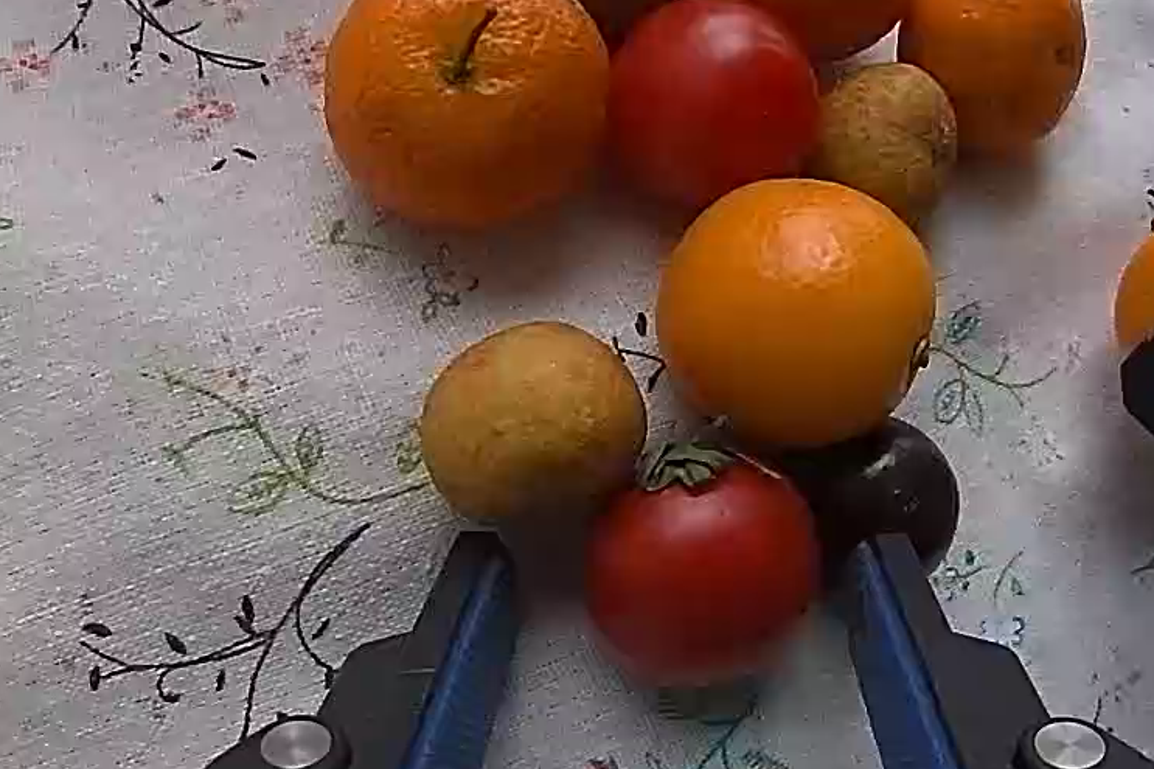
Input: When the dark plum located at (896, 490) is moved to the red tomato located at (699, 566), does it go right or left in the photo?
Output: Left
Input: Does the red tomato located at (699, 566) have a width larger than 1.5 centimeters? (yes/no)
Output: Yes
